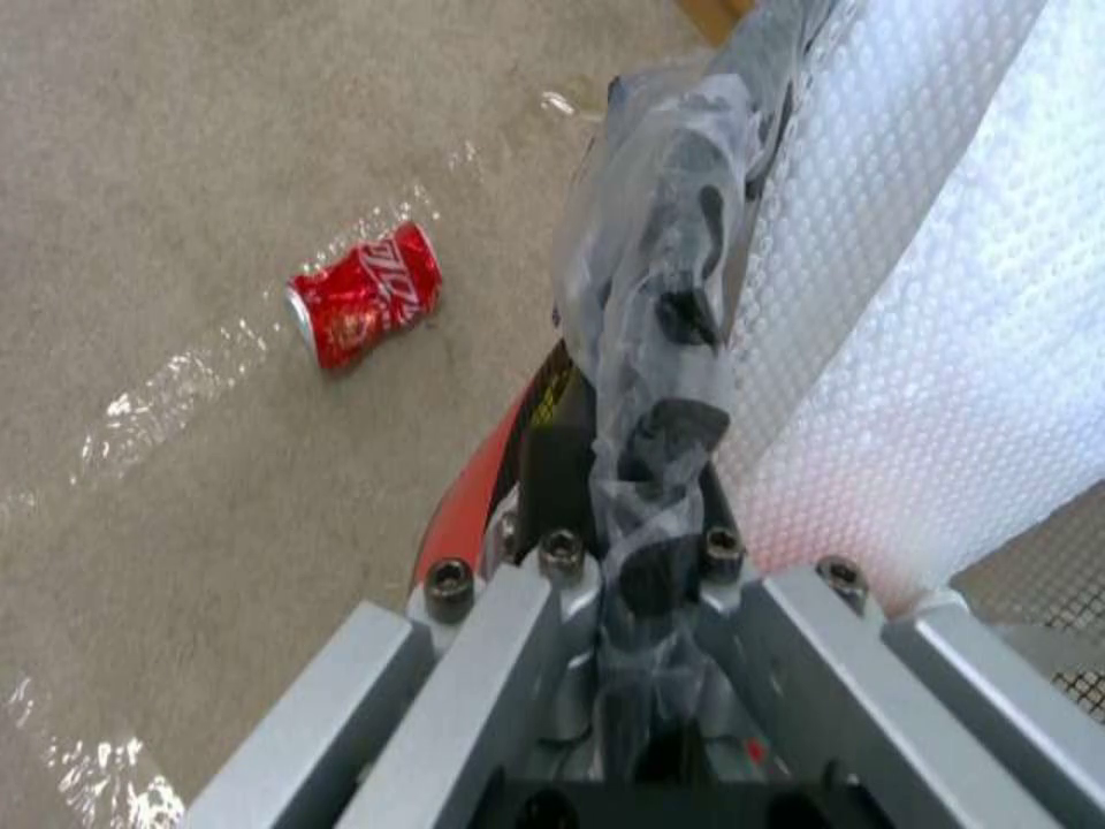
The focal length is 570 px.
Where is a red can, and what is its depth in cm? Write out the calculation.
Position in the image: (364, 294)
Edges: (303, 331), (436, 261)
Size in pixels = √((436 − 303)² + (331 − 261)²) = 150 px
Actual size ≈ 11.9 cm
Distance from the camera = focal length × actual size / size in pixels = 570 × 11.9 / 150 = 45.2 cm
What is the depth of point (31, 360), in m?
0.425
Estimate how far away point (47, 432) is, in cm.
41.4
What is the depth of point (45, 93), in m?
0.491
